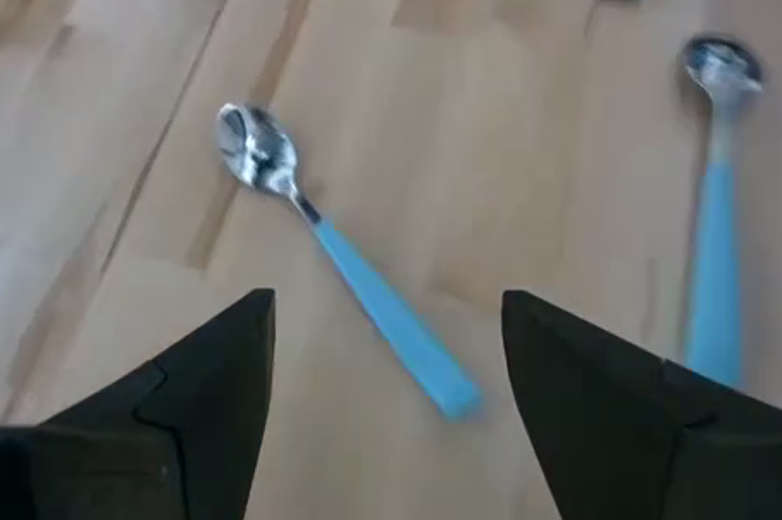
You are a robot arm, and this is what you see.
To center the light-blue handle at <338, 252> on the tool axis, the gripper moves 11 millimeters to the left and 33 millimeters down.
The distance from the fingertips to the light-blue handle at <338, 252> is 111 millimeters.
